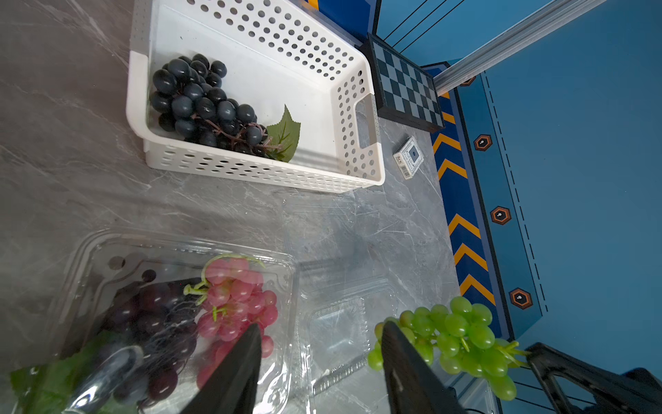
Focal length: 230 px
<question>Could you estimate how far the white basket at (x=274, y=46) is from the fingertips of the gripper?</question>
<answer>approx 36.8cm</answer>
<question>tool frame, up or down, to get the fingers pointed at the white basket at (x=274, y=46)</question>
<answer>It's up in the gripper's frame.</answer>
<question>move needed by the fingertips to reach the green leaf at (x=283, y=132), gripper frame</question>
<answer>It's 5.0cm left, 3.0cm up and 23.7cm forward.</answer>
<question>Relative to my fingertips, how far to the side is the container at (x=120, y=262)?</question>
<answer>About 13.0cm left.</answer>
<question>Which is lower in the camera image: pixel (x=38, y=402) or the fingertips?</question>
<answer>Pixel (x=38, y=402) is lower in the camera image.</answer>
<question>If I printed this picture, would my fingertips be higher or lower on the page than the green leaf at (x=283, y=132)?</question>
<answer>In the picture, the fingertips appear lower than the green leaf at (x=283, y=132).</answer>
